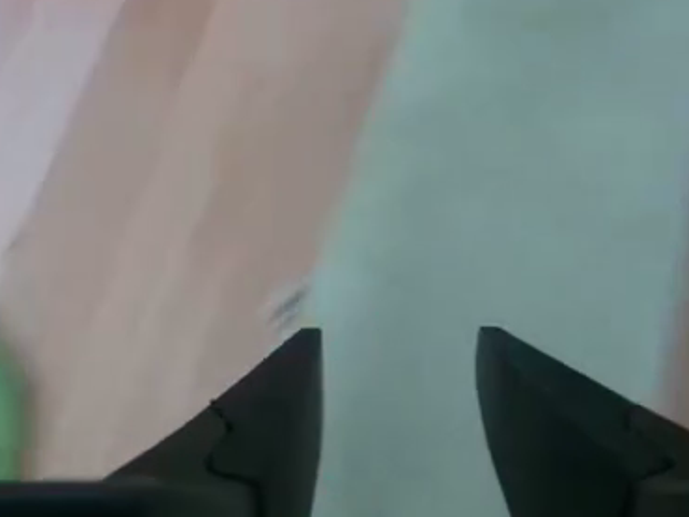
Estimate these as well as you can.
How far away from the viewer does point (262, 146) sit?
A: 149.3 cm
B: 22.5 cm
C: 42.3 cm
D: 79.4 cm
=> B
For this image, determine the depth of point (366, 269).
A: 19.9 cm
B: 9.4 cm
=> A
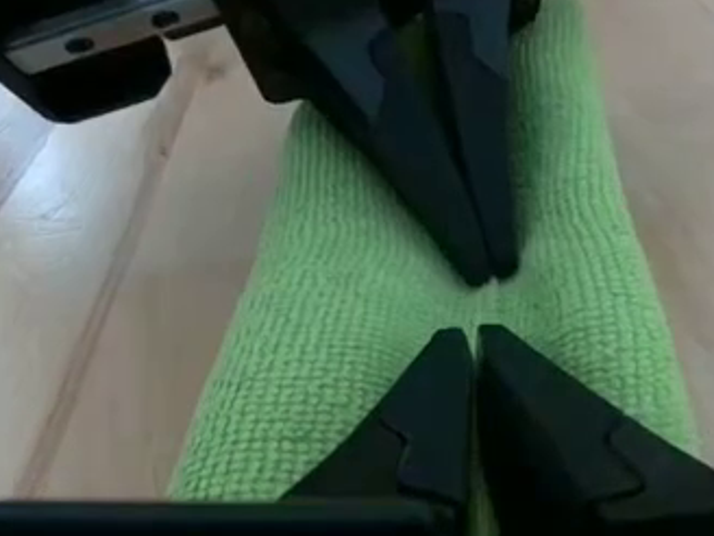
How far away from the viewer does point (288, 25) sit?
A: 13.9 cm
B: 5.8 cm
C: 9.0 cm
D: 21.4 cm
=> A
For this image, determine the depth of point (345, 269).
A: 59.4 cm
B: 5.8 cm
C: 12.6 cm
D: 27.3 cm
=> C
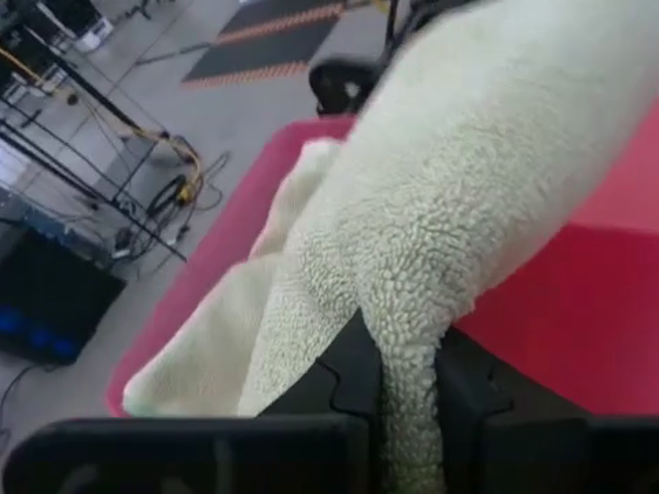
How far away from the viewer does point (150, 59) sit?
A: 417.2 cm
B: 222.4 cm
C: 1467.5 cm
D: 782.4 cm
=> A
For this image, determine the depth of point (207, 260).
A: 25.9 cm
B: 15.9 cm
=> A
